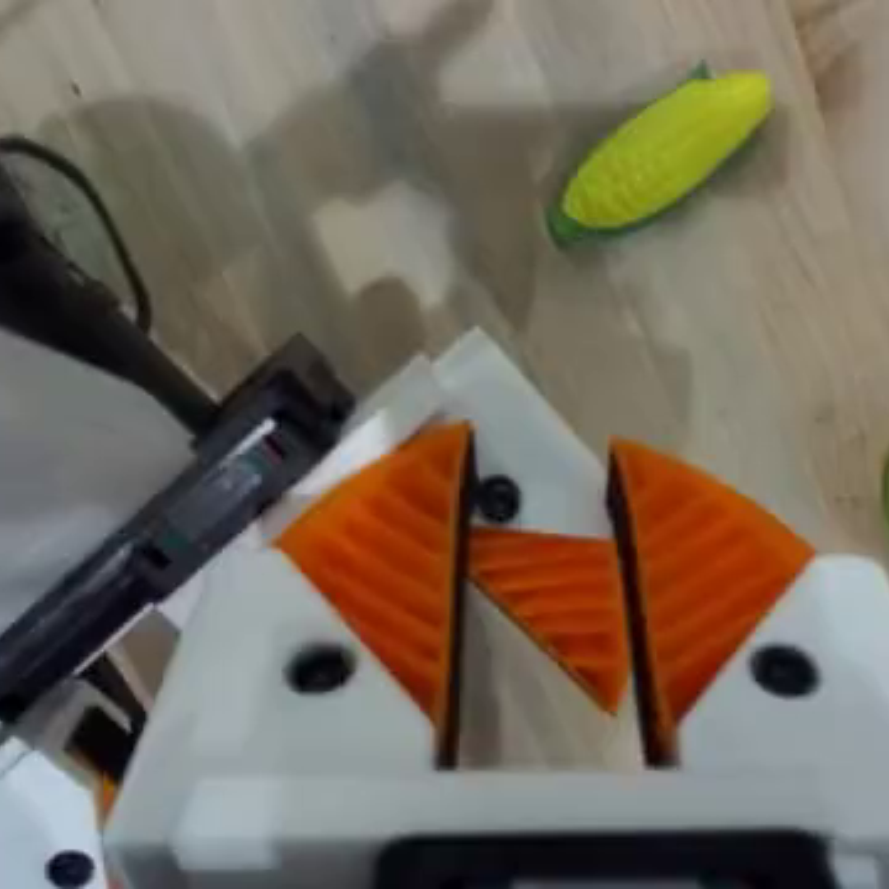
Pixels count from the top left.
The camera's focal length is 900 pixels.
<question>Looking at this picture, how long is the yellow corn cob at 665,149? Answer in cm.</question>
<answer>9.3 cm.</answer>
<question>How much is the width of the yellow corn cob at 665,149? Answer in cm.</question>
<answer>3.4 cm.</answer>
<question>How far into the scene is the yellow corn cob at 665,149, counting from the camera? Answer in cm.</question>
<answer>31.5 cm.</answer>
